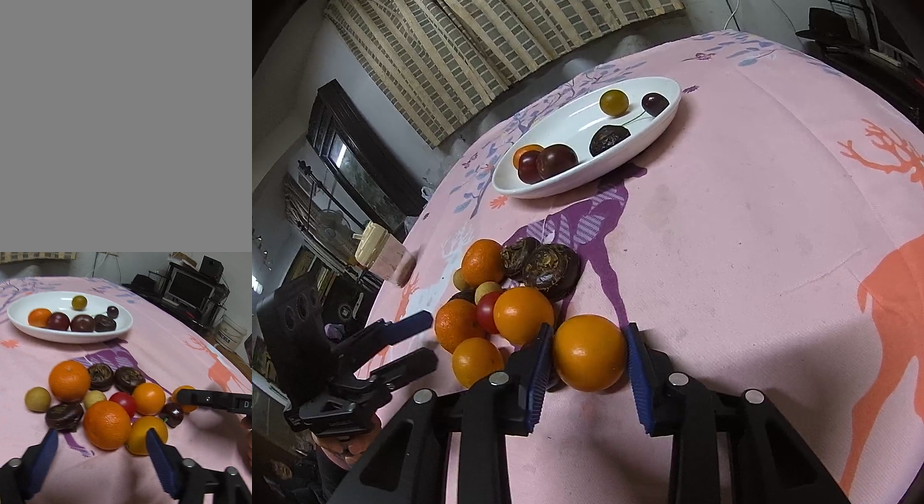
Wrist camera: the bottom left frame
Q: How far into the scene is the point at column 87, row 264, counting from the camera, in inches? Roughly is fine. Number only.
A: 39
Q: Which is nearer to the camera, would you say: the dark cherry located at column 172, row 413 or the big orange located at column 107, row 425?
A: big orange
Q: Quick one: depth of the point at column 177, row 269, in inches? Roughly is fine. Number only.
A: 51
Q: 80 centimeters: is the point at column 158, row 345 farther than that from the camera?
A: No.
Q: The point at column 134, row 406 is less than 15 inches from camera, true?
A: Yes.
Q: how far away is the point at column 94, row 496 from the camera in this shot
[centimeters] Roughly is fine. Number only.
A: 10
